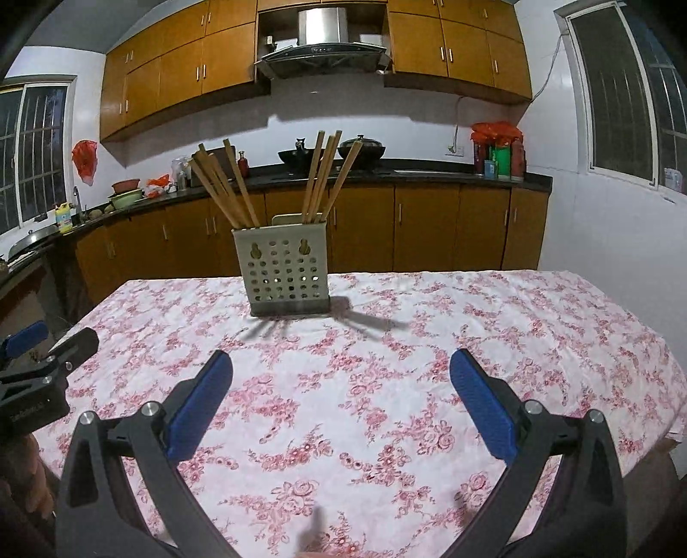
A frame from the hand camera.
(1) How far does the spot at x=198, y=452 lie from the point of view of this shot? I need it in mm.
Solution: 183 millimetres
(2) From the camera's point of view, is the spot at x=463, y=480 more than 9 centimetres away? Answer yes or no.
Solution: Yes
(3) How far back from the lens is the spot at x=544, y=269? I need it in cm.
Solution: 154.0 centimetres
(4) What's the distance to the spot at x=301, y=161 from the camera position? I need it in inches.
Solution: 60.4 inches
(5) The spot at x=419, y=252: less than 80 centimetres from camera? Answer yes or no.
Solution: No
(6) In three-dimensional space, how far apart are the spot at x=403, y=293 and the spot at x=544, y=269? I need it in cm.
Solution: 176.5 centimetres
